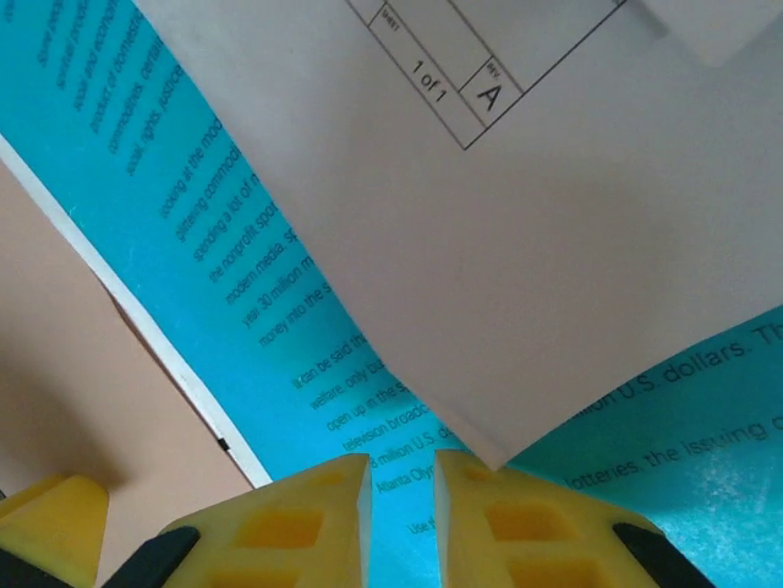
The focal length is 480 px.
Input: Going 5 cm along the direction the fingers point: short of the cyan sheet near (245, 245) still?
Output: Nope
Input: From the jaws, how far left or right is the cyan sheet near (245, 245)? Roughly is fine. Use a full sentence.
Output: Taken left-right from the claw, the cyan sheet near (245, 245) is located 3 cm to the left.
